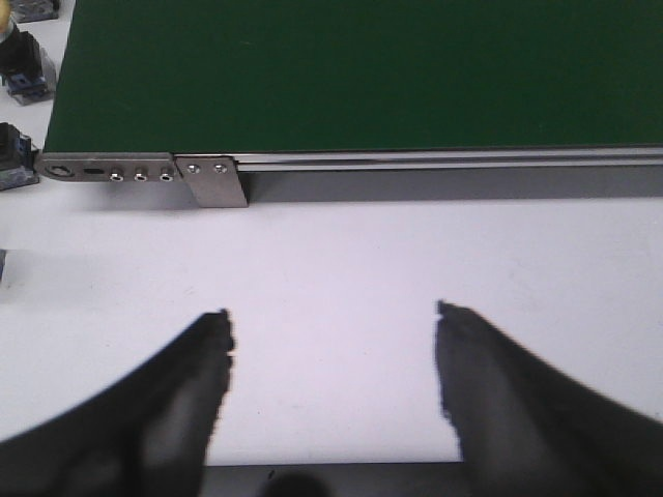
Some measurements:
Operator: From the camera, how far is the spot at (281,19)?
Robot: It's about 332 mm away.
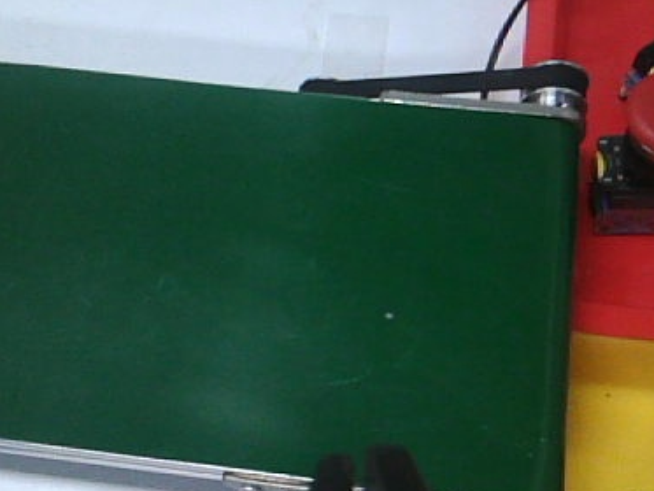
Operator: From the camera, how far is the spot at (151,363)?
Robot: It's about 297 mm away.
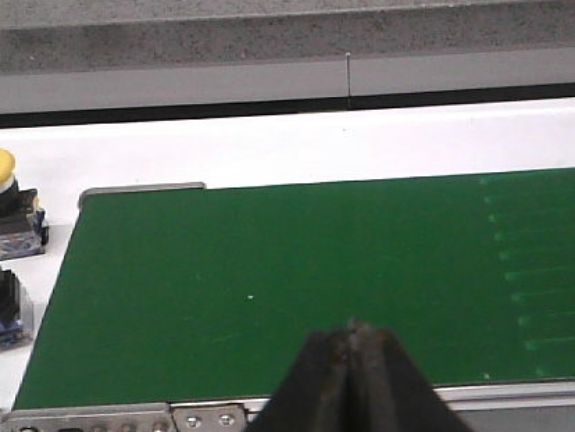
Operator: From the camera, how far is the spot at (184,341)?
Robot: It's about 352 mm away.
